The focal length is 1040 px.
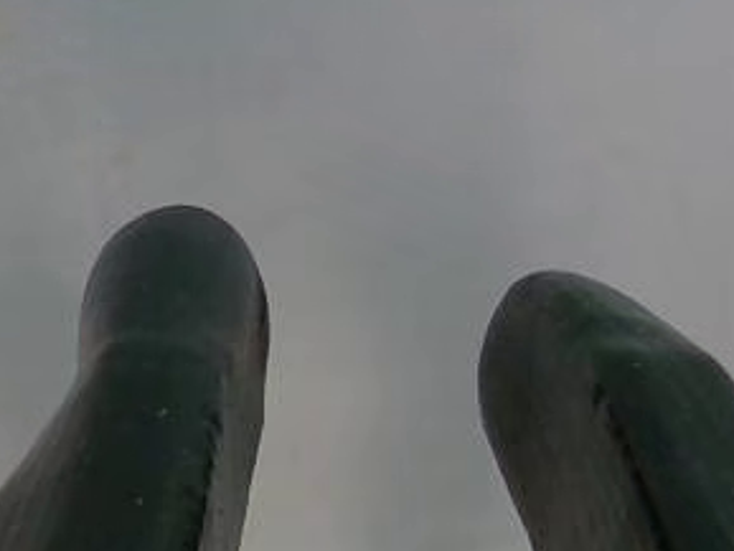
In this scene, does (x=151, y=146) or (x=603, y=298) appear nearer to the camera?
(x=603, y=298)

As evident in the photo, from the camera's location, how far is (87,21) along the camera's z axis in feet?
1.671

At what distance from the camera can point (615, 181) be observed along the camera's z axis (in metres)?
0.642

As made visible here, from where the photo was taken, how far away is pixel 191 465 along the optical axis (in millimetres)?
64

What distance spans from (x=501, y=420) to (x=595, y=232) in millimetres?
575

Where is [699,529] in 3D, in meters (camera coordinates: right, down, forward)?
(0.020, 0.015, 0.064)

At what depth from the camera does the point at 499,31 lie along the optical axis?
562mm

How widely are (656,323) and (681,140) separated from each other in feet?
1.907

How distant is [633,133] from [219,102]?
0.248 meters

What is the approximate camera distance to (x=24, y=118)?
1.752 ft

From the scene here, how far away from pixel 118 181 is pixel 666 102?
1.056 ft

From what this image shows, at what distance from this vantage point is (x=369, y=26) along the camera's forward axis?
1.782 ft

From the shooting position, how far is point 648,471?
68 millimetres

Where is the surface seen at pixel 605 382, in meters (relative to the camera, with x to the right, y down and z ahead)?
(0.017, 0.008, 0.075)

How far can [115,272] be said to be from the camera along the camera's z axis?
92mm

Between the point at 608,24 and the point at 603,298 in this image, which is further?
the point at 608,24

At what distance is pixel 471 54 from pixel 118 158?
202 millimetres

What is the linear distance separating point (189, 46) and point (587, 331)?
0.475 metres

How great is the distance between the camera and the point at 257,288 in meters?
0.097

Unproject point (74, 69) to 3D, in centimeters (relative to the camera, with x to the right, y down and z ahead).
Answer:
(-15.1, -10.6, 52.4)
